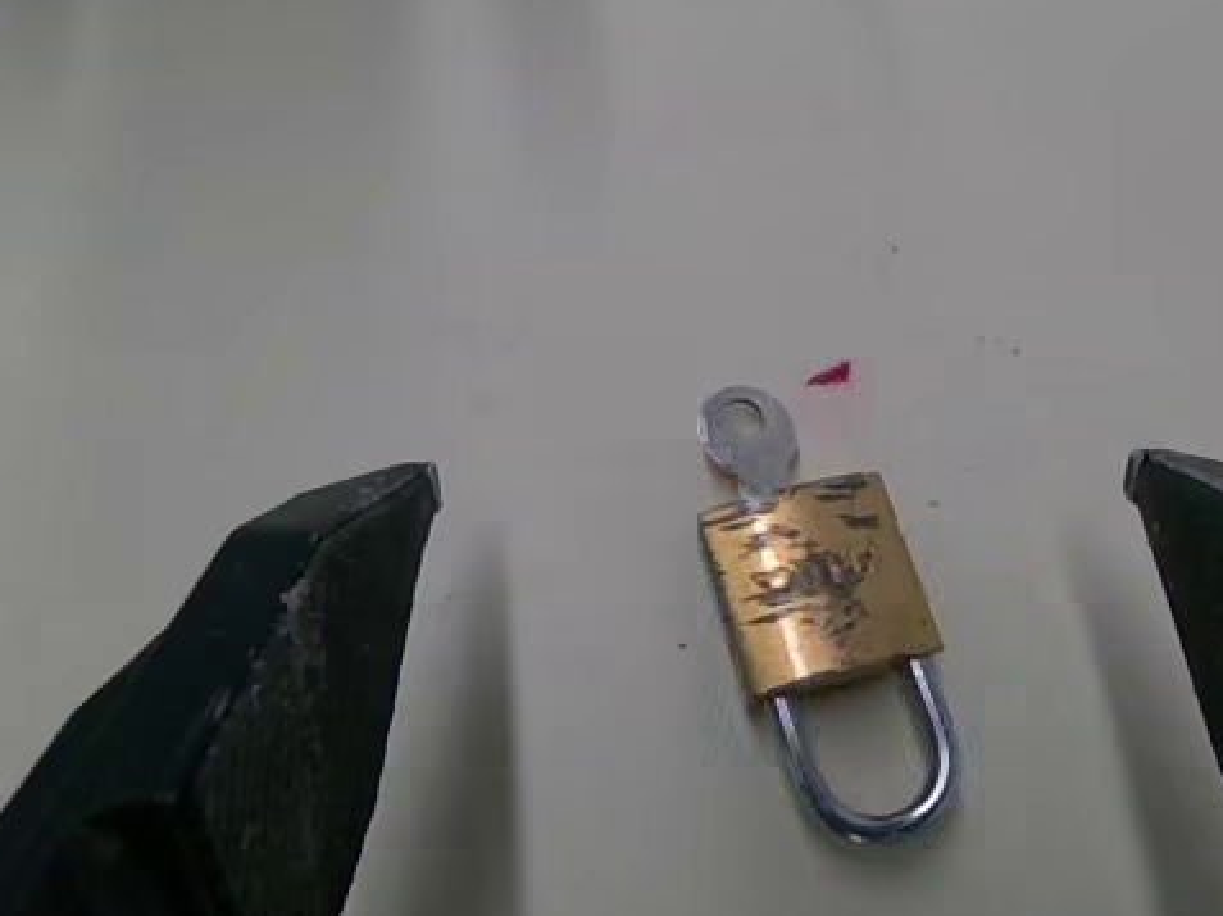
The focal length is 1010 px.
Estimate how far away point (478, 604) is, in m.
0.12
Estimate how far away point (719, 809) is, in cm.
11.0
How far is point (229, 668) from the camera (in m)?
0.06
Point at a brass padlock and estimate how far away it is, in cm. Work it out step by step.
Location: (819, 591)
Opposite edges: (747, 387), (904, 838)
Size in the image = √((904 - 747)² + (838 - 387)²) = 478 px
Actual size ≈ 5.6 cm
Depth = focal length × actual size / size in the image = 1010 × 5.6 / 478 = 11.8 cm
